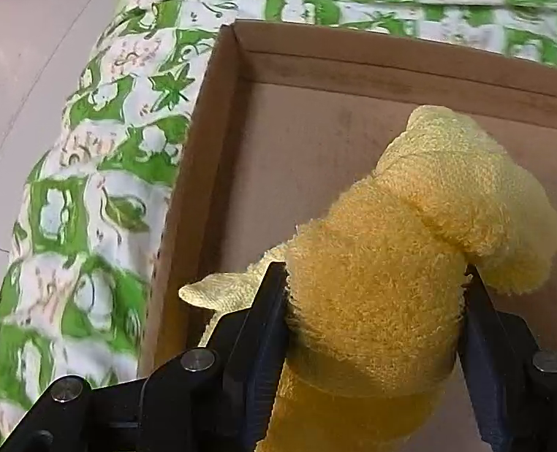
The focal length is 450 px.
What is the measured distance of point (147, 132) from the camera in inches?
7.71

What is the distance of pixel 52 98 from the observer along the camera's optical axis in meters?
0.84

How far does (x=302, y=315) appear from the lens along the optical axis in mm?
102

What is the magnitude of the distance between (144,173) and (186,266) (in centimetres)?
5.6

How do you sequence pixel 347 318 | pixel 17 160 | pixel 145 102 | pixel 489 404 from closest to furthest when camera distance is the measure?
pixel 489 404 < pixel 347 318 < pixel 145 102 < pixel 17 160

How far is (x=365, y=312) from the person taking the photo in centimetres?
9.6

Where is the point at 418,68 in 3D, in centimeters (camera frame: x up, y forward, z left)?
(6.9, 18.0, -6.0)

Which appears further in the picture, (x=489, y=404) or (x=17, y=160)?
(x=17, y=160)

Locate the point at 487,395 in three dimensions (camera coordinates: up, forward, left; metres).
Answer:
(-0.033, 0.073, -0.037)

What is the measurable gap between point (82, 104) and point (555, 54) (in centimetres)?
26.5

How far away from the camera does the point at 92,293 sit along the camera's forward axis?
16.5 cm

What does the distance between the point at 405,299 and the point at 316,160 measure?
0.334ft

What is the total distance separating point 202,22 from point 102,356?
179 millimetres

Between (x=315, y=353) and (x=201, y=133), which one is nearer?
(x=315, y=353)

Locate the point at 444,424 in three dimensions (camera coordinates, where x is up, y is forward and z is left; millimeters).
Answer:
(-77, 151, -59)

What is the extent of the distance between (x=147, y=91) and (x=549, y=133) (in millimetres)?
203

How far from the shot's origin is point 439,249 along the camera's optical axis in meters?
0.10

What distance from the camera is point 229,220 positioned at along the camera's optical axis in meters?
0.18

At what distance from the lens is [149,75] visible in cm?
21.5

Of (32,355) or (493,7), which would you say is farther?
(493,7)

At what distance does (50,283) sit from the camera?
174mm

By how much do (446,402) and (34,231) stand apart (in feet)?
0.63

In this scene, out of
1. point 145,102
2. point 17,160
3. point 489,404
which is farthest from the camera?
point 17,160
